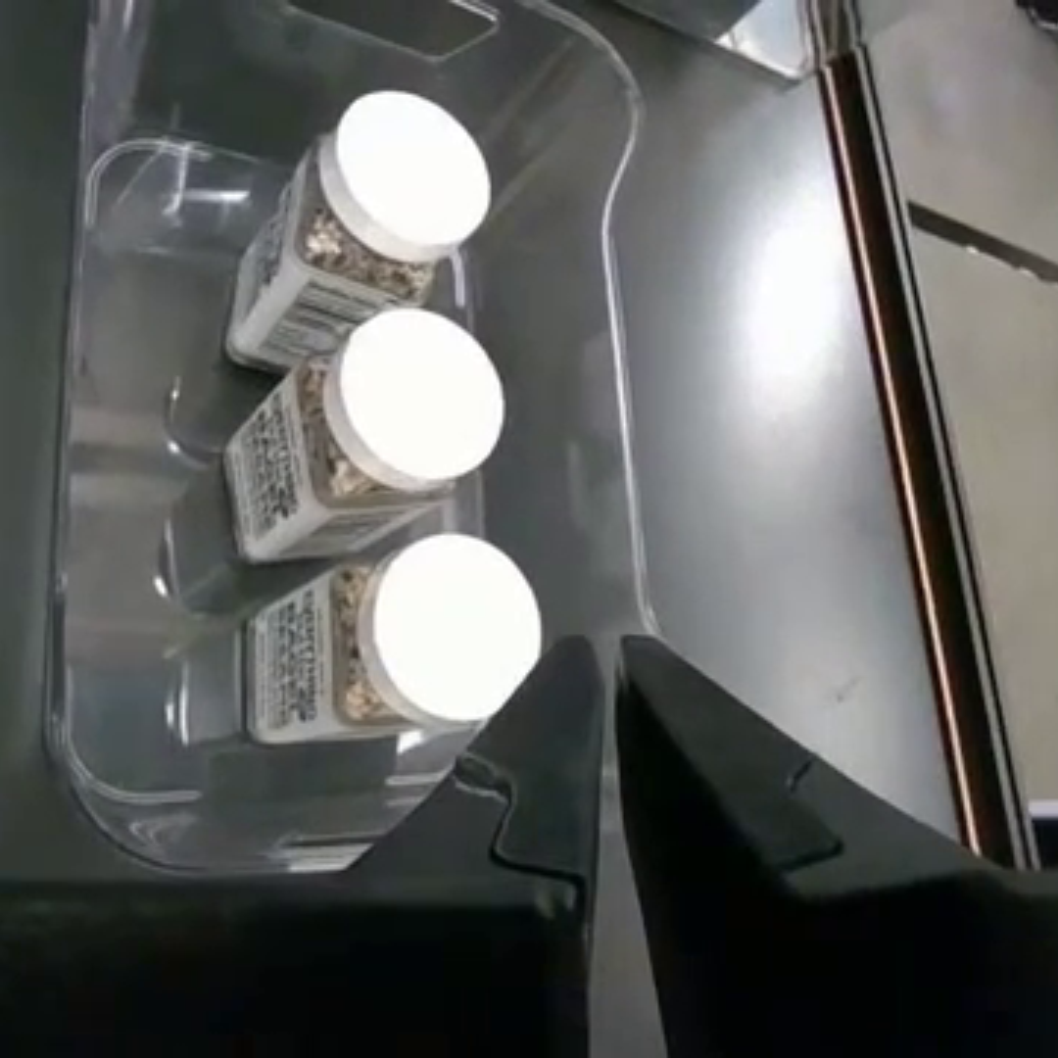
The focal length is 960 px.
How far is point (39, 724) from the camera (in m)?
0.276
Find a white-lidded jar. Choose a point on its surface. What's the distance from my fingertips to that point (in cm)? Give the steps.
Where the fingertips would meet: pixel (630, 687), depth ≈ 10.9 cm
White-lidded jar: pixel (383, 204), depth ≈ 25.3 cm
Forward = object depth − fingertip depth = 25.3 − 10.9 = 14.4 cm
Right of the fingertips ≈ -5.1 cm
Down from the fingertips ≈ -10.3 cm
Total distance = √(forward² + right² + down²) = √(14.4² + (-5.1)² + (-10.3)²) = 18.4 cm
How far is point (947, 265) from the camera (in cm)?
225.5
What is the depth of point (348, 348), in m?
0.236
